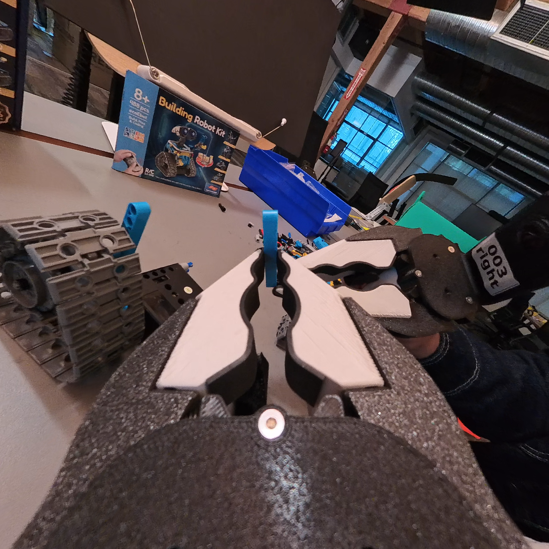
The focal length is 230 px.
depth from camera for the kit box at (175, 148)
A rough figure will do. about 0.37 m
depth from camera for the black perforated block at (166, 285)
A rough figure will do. about 0.18 m
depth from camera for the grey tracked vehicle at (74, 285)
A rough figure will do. about 0.10 m
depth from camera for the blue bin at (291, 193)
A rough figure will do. about 0.57 m
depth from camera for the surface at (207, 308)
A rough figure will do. about 0.09 m
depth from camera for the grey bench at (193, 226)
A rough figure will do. about 0.34 m
